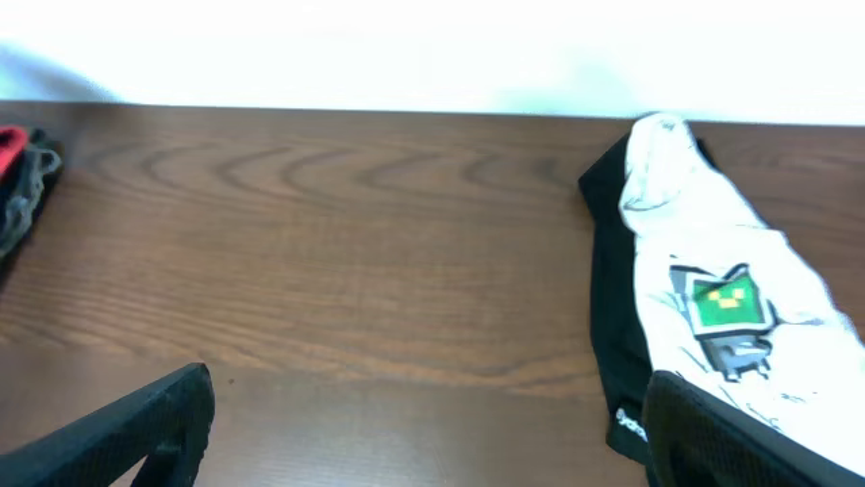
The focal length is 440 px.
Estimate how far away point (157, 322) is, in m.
0.522
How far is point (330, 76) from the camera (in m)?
0.550
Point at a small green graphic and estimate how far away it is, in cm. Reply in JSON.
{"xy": [727, 303], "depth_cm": 43.6}
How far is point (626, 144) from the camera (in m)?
0.531
